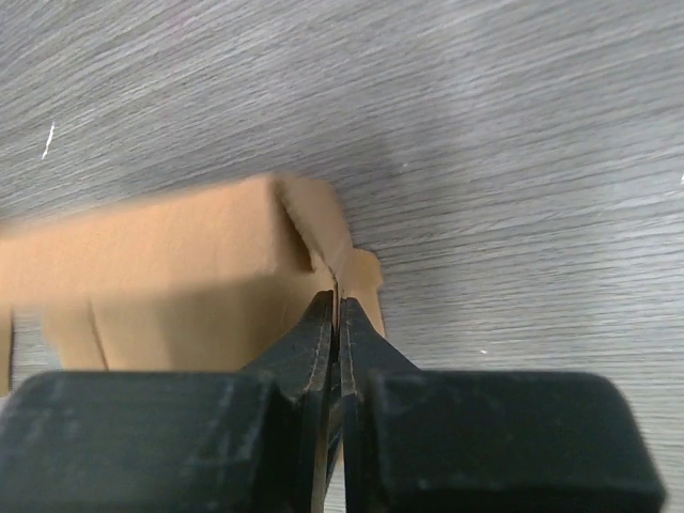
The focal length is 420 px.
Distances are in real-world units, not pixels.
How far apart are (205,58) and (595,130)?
0.165m

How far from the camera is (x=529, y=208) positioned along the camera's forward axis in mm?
152

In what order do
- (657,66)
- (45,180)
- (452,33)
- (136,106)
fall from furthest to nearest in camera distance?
(45,180) → (136,106) → (452,33) → (657,66)

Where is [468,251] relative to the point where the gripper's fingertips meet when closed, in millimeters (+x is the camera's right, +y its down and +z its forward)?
(52, -20, 14)

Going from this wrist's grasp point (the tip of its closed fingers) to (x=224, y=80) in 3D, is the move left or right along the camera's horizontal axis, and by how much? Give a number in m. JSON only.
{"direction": "left", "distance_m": 0.051}

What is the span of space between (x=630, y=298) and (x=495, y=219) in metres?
0.053

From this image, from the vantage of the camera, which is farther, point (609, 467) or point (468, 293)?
point (468, 293)

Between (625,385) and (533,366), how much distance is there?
0.102 ft

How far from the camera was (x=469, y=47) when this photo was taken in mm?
148

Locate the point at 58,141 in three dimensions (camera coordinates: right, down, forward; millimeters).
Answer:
(-166, -67, 241)

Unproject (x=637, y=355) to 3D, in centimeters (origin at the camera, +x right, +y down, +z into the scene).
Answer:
(10.5, 3.5, 14.8)

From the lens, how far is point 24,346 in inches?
11.79

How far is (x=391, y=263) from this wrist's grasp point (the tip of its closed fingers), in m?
0.039

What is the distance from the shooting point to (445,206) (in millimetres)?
164

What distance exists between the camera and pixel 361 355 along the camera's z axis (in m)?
0.091

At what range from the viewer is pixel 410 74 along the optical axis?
0.158m

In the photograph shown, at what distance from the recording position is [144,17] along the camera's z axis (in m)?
0.200

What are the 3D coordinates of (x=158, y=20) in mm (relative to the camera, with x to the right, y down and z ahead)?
(-88, -112, 197)

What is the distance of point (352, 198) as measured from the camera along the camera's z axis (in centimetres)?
17.8

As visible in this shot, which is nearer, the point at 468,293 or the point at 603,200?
the point at 603,200

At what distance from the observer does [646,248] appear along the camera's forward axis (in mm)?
140

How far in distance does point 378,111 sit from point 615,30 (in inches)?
3.20

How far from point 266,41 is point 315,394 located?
0.162m

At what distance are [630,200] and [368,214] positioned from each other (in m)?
0.094

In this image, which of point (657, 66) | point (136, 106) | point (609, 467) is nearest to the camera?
point (609, 467)

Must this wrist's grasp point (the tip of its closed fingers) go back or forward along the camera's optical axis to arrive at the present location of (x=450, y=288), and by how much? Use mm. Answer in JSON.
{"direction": "forward", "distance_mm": 20}

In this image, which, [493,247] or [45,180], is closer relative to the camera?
[493,247]
